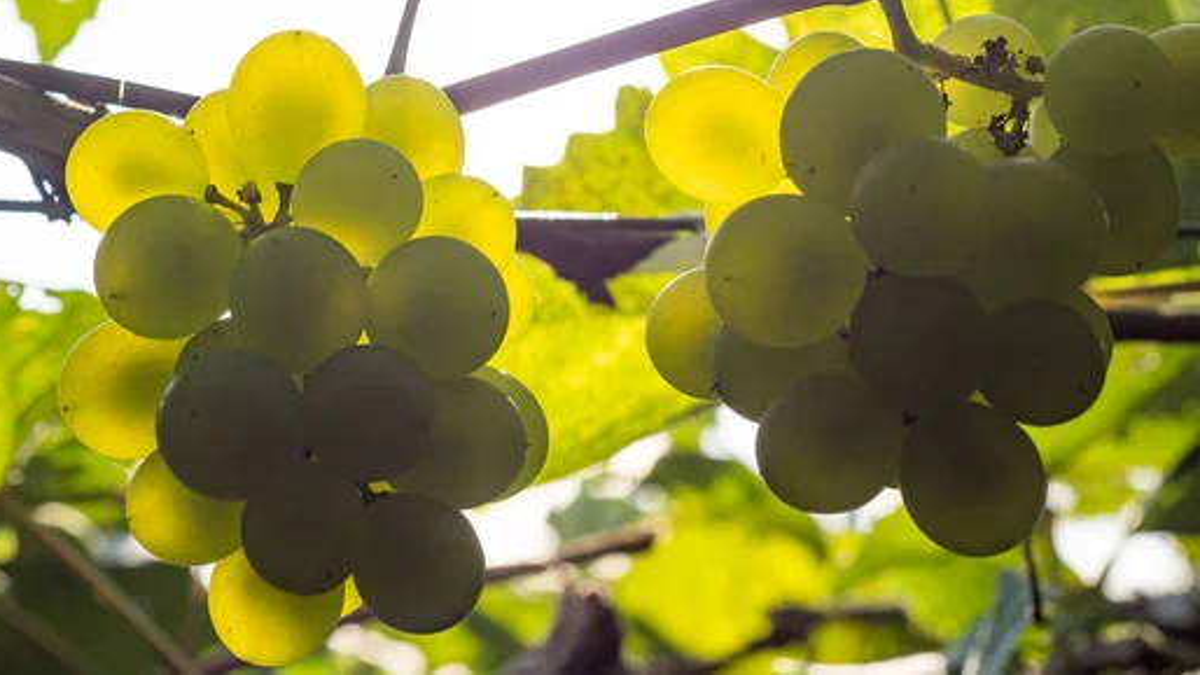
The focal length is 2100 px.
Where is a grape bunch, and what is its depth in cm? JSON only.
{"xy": [292, 351], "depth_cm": 26.1}
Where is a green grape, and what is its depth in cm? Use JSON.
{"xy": [785, 269], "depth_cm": 26.2}
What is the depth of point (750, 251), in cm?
26.4
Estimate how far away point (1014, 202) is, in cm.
26.7
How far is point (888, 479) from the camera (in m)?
0.27
